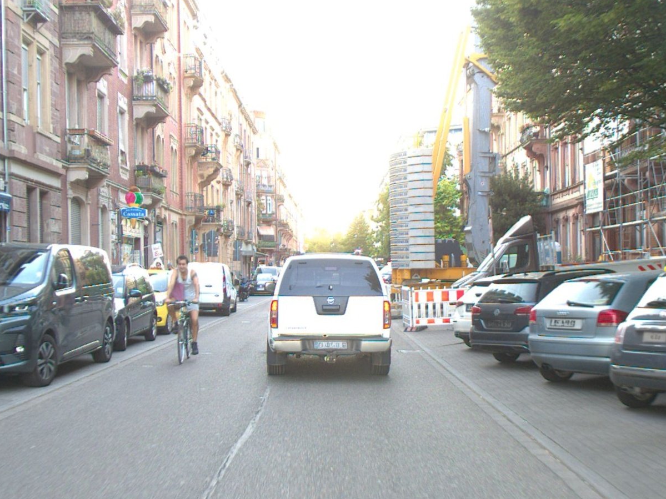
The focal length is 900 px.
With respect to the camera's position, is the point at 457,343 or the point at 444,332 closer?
the point at 457,343

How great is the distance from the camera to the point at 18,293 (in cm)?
1159

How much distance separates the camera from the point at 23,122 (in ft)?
74.5

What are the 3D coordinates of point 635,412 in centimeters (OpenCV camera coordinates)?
(315, 163, 928)

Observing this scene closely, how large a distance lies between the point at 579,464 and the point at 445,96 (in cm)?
2837

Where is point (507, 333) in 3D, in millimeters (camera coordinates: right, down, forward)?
(2726, 1244, 13914)

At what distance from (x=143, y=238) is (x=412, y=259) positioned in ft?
38.8

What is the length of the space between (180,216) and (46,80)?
72.4ft

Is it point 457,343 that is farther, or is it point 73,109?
point 73,109

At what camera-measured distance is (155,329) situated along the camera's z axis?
65.6ft

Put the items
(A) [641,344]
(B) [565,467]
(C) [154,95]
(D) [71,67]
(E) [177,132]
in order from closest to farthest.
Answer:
(B) [565,467] < (A) [641,344] < (D) [71,67] < (C) [154,95] < (E) [177,132]

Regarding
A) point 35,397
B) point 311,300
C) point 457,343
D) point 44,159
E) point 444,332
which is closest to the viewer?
point 35,397

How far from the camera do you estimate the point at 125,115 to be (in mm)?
35046

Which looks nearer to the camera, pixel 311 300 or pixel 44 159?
pixel 311 300

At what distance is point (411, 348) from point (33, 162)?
1109 cm

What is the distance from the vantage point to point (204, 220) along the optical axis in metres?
53.1

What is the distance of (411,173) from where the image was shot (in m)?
32.1

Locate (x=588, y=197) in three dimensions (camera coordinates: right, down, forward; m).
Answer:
(11.08, -2.15, 38.76)

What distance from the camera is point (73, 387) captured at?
11.8 m

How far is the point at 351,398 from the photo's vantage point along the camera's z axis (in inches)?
426

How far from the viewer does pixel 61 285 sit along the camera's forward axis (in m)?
12.4

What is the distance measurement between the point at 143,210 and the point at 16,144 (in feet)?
35.9

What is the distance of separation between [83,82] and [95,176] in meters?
2.91
